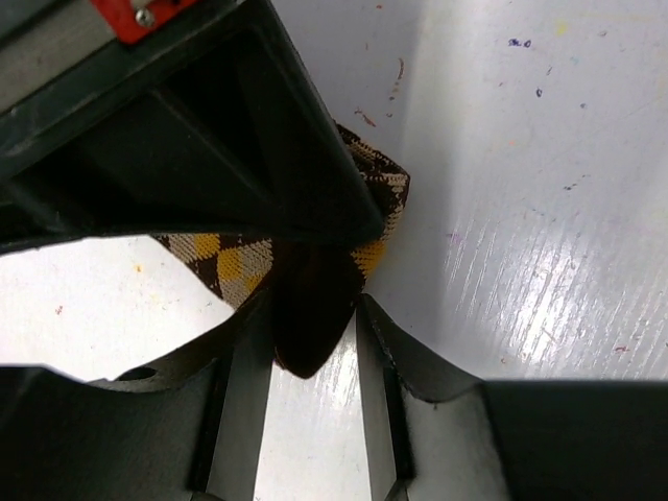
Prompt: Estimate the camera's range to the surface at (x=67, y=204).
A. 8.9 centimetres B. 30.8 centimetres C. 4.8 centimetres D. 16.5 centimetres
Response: A.

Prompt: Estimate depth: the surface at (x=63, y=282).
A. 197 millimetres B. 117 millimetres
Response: A.

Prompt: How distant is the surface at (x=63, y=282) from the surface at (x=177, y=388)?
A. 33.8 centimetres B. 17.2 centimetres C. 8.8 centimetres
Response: B.

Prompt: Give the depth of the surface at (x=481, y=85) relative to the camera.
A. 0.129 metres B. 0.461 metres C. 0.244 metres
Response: A.

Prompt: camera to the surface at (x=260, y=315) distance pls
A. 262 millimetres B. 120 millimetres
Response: B.

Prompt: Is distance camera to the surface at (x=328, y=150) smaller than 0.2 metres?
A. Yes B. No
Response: A.

